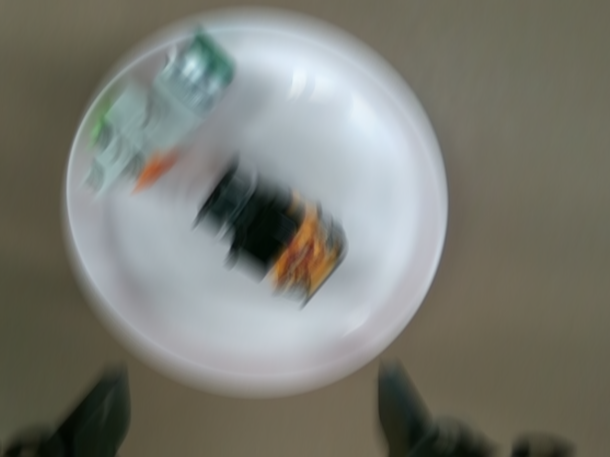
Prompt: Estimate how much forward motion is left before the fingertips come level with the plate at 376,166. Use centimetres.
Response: ~5.2 cm

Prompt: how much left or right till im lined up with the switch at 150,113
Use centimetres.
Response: Left 4.3 cm

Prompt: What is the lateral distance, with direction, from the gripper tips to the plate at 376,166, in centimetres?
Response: Right 5.8 cm

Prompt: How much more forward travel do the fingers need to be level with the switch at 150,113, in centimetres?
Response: ~2.6 cm

